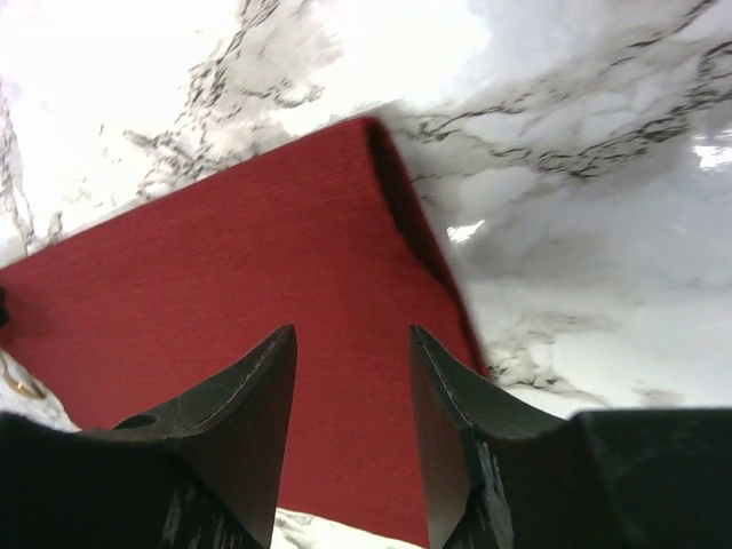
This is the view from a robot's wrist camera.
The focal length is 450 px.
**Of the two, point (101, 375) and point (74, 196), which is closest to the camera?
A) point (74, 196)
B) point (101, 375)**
A

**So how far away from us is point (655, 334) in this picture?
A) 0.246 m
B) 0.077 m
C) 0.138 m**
C

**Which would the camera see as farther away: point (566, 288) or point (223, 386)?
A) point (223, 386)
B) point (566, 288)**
B

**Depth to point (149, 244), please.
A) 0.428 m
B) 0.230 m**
B

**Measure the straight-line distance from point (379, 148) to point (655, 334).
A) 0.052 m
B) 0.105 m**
B

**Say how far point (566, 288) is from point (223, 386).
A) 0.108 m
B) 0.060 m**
A

